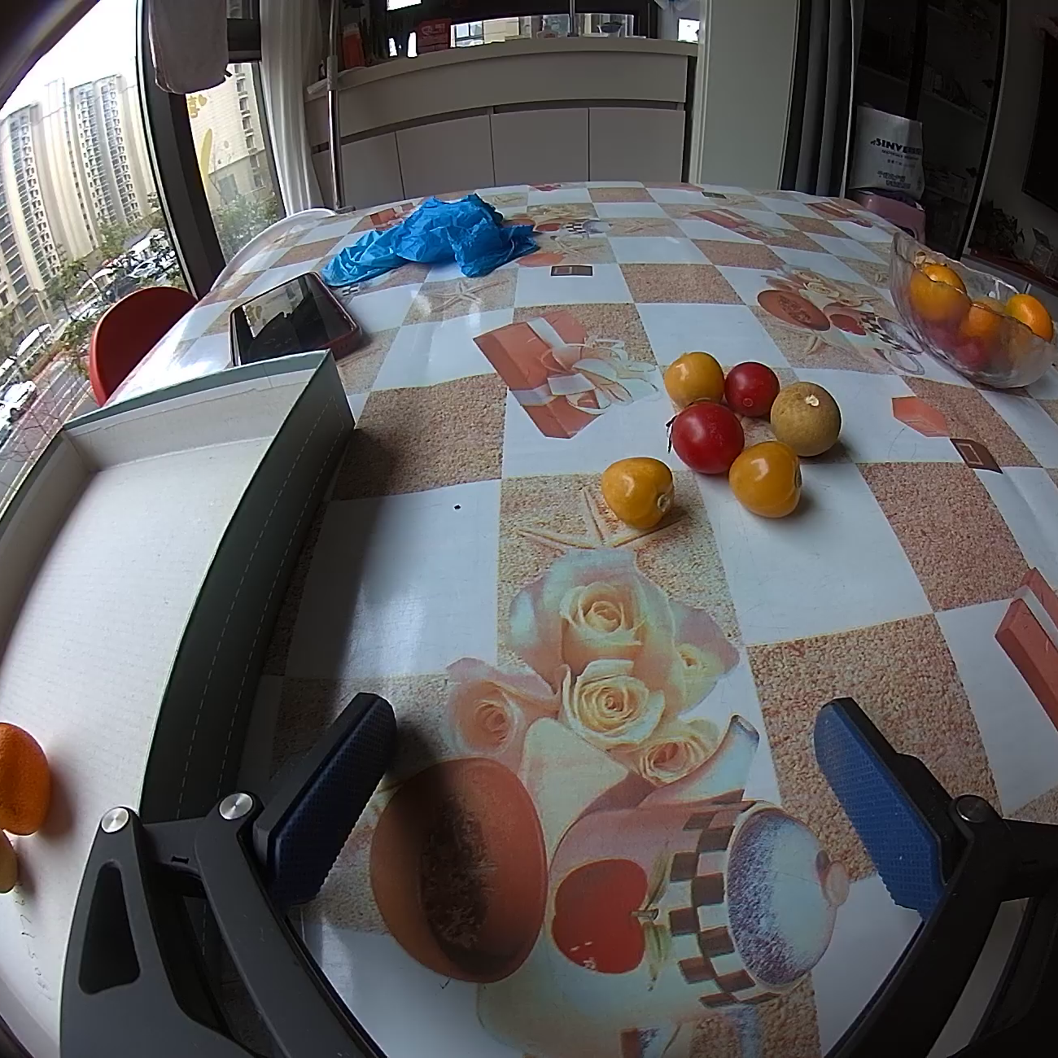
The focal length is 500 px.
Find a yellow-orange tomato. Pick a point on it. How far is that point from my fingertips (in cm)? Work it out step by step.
Where the fingertips would meet: pixel (602, 687), depth: about 13.1 cm
Yellow-orange tomato: pixel (767, 472), depth: about 13.8 cm
Forward = object depth - fingertip depth = 13.8 - 13.1 = 0.7 cm
Right of the fingertips: about 4.7 cm
Down from the fingertips: about -5.9 cm
Distance = sqrt(forward^2 + right^2 + down^2) = sqrt(0.7^2 + 4.7^2 + (-5.9)^2) = 7.6 cm
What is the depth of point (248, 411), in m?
0.166
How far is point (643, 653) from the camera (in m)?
0.123
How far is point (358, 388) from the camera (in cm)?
19.7
